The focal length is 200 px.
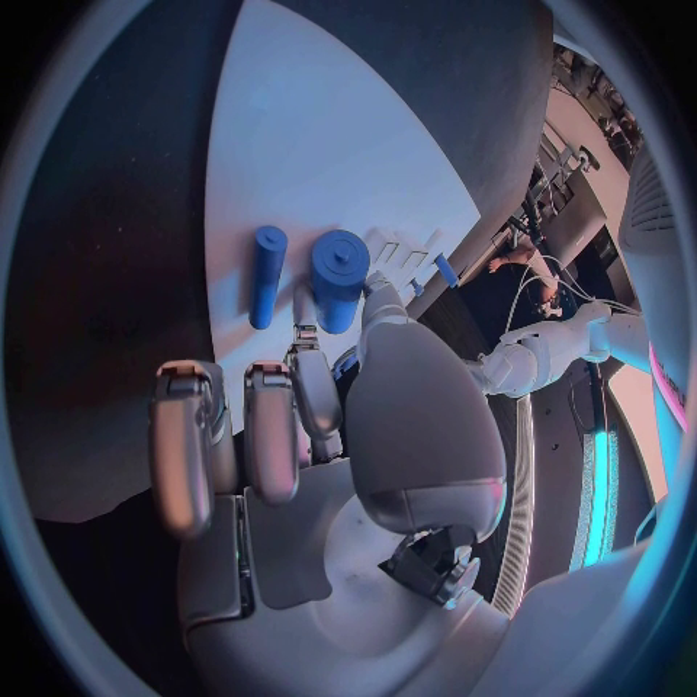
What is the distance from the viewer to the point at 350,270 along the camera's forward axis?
0.108 metres

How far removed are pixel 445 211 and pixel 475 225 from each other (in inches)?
7.74

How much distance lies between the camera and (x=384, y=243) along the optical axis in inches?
5.26

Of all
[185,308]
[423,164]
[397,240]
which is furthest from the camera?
[397,240]

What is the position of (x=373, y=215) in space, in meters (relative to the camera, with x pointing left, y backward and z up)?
(-0.021, -0.122, 0.072)

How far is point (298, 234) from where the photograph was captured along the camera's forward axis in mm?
96

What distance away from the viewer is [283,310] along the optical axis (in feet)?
0.463

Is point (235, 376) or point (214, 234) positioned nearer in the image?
point (214, 234)

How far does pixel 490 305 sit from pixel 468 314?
1.042 ft

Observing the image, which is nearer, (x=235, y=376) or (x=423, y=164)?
(x=423, y=164)

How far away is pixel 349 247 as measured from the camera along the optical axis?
0.359 ft

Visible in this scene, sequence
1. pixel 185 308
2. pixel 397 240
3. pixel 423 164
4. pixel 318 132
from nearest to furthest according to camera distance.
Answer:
pixel 318 132
pixel 185 308
pixel 423 164
pixel 397 240

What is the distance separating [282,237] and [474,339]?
8.674 ft

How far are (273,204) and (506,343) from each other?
0.449m

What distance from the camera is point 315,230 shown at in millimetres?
102

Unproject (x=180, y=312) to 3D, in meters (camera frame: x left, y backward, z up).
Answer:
(0.084, -0.081, 0.015)

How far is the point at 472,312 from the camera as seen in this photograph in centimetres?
228.1

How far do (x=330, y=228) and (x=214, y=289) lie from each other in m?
0.070

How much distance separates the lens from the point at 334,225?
4.25 inches

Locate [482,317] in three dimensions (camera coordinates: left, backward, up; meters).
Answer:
(-1.852, -2.196, 0.324)

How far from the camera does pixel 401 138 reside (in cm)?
8.2

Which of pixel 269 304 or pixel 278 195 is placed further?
pixel 269 304

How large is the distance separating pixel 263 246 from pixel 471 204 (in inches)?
10.90
